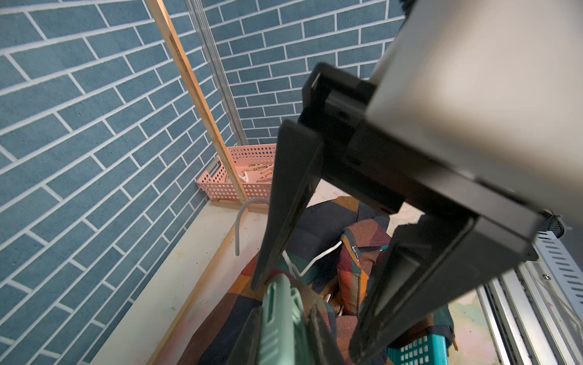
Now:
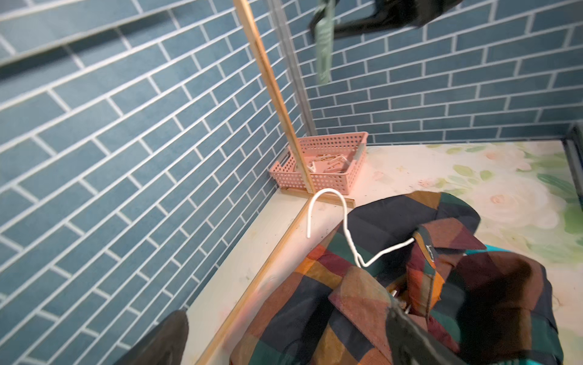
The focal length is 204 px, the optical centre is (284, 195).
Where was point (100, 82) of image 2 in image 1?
out of view
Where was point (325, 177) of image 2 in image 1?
[258, 187]
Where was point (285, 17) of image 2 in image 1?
[207, 20]
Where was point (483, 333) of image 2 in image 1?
hidden
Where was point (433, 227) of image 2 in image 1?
[356, 229]
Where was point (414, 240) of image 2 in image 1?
[342, 243]
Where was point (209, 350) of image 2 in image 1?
out of view
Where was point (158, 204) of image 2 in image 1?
[29, 233]
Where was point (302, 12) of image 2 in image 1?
[226, 19]
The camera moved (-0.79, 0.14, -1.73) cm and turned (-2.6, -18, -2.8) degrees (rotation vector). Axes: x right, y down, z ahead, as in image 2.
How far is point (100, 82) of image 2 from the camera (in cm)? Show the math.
In image 1: out of view, so can't triangulate
Depth by eye ≈ 37.4 cm
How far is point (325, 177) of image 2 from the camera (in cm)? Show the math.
In image 1: (258, 187)
Lens distortion: small
Corrected for the turn = (258, 187) rotated by (2.6, 18, 2.8) degrees = (323, 178)
Disparity in x = 323 - 325 = -2 px, too small to triangulate
Depth by eye ≈ 59.2 cm
